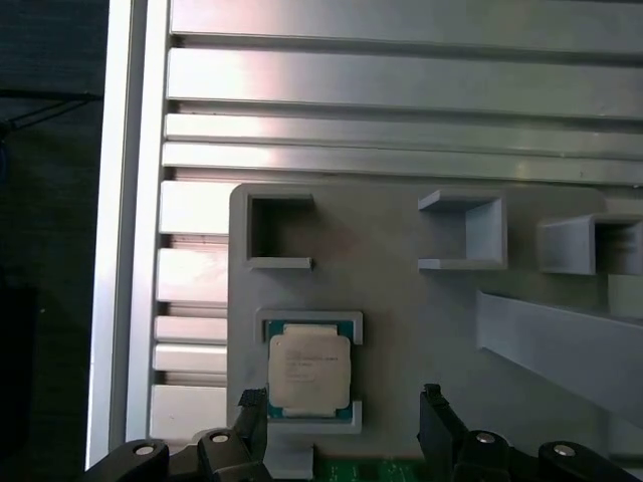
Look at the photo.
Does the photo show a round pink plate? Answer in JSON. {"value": false}
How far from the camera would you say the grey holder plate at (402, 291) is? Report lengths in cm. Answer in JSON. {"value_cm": 22.6}
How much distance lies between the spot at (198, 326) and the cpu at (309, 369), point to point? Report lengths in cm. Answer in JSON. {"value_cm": 7.2}
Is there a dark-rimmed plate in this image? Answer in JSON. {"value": false}
